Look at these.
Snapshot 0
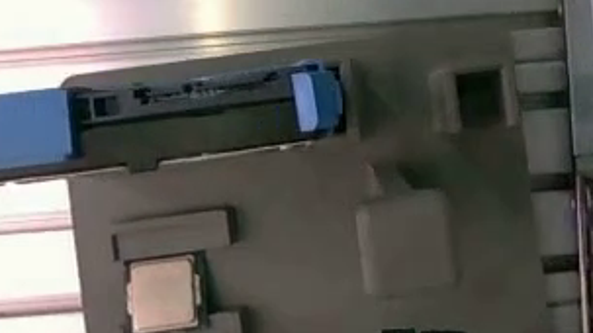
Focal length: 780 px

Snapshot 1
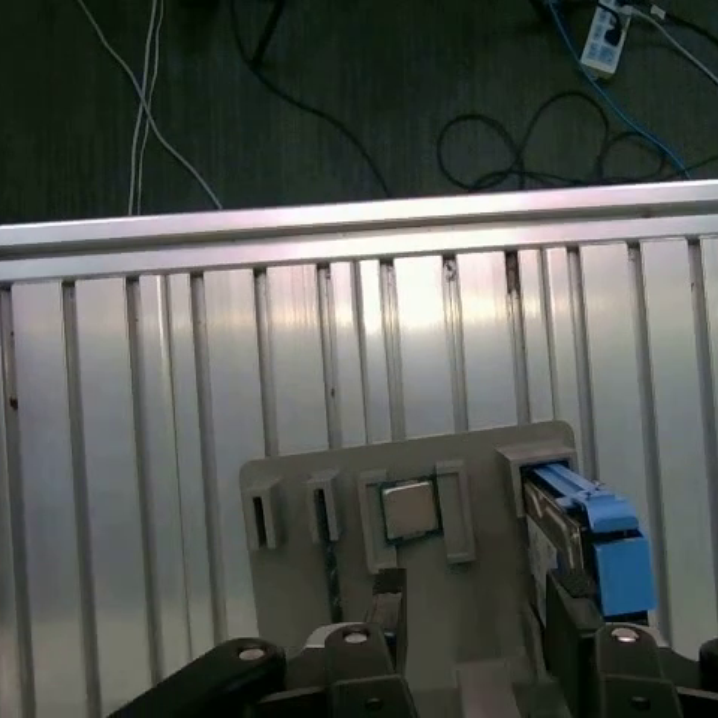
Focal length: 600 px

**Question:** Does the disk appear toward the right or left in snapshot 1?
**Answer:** right

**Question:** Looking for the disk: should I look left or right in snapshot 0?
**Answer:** left

